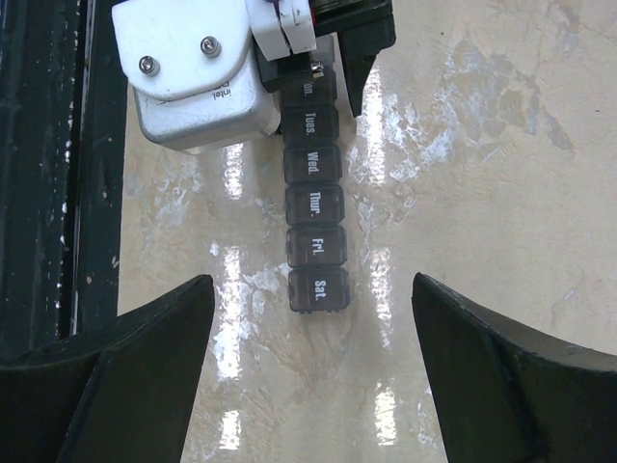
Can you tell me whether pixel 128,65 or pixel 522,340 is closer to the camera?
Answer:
pixel 522,340
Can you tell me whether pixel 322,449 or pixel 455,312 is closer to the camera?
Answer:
pixel 455,312
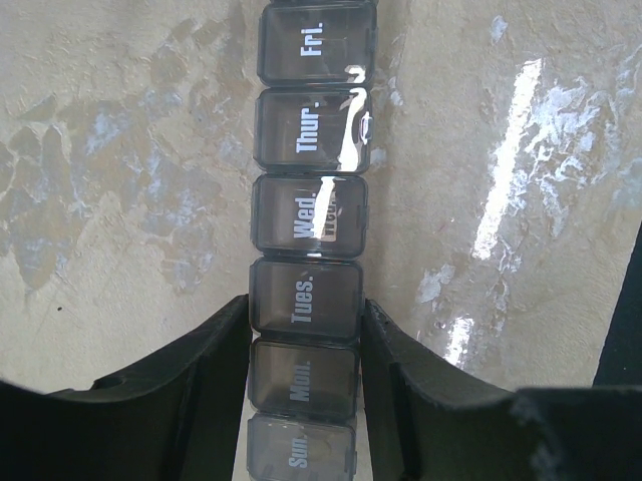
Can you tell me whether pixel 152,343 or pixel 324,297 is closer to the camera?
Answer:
pixel 324,297
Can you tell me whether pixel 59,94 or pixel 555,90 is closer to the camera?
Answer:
pixel 555,90
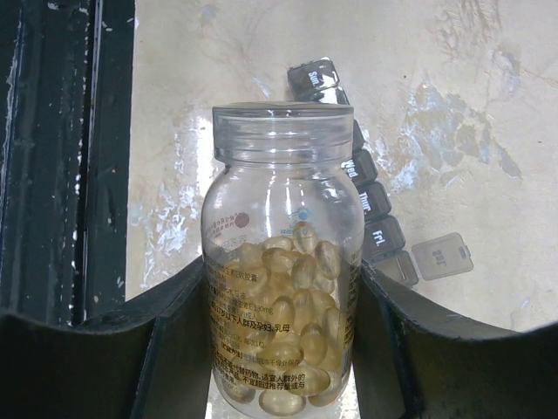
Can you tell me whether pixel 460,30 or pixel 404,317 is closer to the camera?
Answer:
pixel 404,317
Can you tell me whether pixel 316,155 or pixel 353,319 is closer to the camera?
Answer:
pixel 316,155
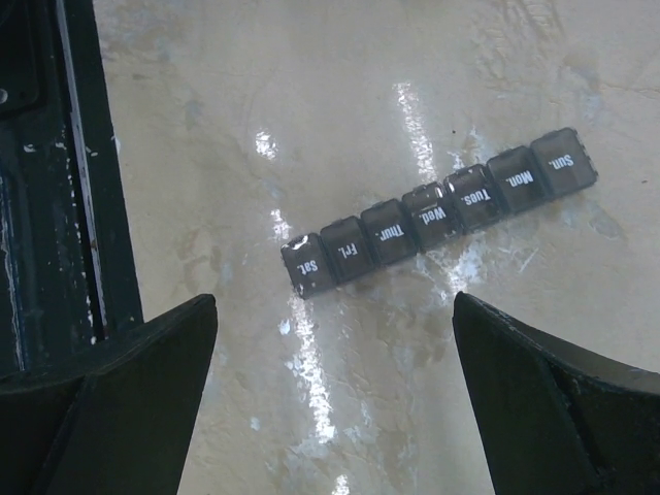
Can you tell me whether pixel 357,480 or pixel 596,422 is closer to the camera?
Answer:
pixel 596,422
